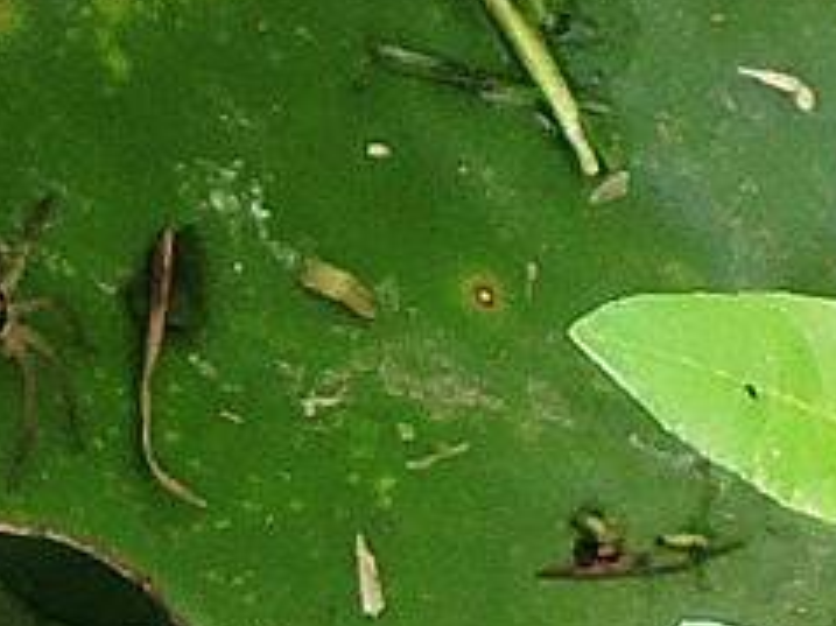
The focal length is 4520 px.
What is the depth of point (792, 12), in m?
0.25
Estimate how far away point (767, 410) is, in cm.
20.4
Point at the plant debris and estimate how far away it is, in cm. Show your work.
Location: (162, 323)
Opposite edges: (159, 484), (173, 229)
Apparent size = sqrt((173 - 159)**2 + (484 - 229)**2) = 255 px
Real size ~ 1.4 cm
Depth = focal length * real size / apparent size = 4520 * 1.4 / 255 = 24.8 cm
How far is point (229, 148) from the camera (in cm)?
24.8
